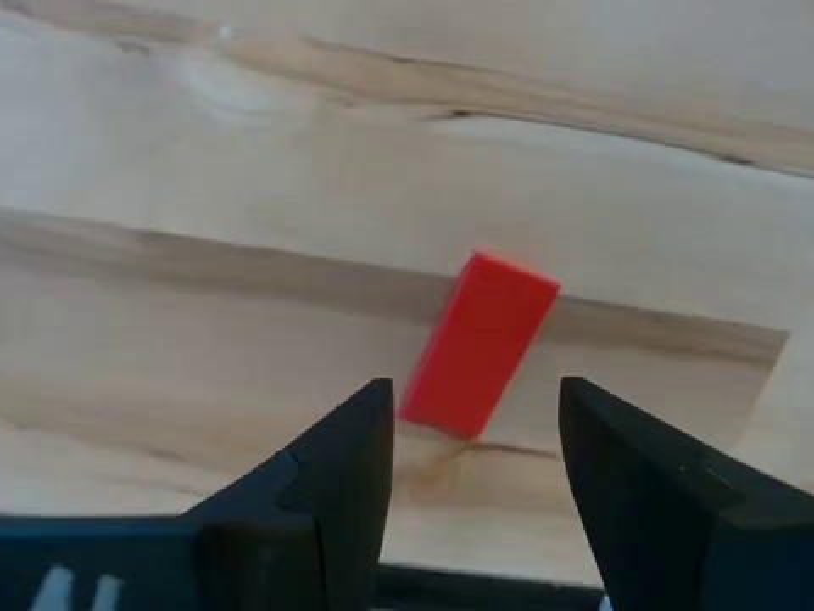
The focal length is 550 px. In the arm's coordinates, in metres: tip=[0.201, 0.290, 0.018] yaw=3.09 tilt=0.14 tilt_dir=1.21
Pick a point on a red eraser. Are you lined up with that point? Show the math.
Red eraser: pixel (480, 341)
Going straight down, the gripper lands at: (481, 345)
Gap right in the picture ≈ 0.000 m
Gap up in the picture ≈ 0.001 m
Picture right, in the arm's axes = (cos(yaw), sin(yaw)) = (cos(3.09), sin(3.09)) = (-0.999, 0.052)
Picture up, in the arm's axes = (-sin(yaw), cos(yaw)) = (-0.052, -0.999)
Move = gap right × picture right + gap up × picture up = 0.000 × (-0.999, 0.052) + 0.001 × (-0.052, -0.999) = (0.000, -0.001) m
Goal = tip + move = (0.201, 0.290) + (0.000, -0.001) = (0.201, 0.289) m
Length of the move = √(0.000² + (-0.001)²) = 0.001 m
Lined up (within 0.02 m)? 0.001 < 0.02, so yes
